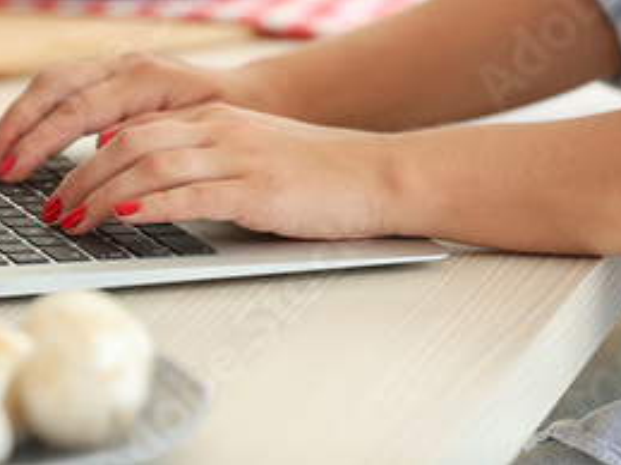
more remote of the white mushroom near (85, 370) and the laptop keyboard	laptop keyboard
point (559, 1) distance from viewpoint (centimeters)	123
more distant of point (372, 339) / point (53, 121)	point (53, 121)
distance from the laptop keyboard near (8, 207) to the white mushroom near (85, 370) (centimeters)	24
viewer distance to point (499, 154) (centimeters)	105
